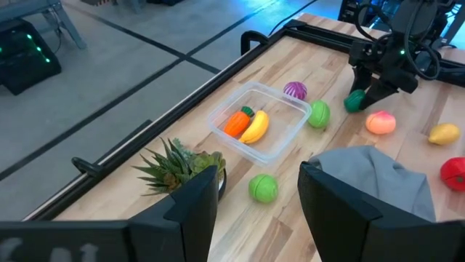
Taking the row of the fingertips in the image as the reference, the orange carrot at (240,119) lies above it.
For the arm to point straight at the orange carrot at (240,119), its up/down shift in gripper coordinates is 9.2 cm down.
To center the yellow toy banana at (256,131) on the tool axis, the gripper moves 3.3 cm to the right and 11.1 cm down.
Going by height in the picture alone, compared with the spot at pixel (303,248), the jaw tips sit higher.
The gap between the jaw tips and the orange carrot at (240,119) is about 40.6 cm.
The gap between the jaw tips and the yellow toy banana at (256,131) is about 39.2 cm.
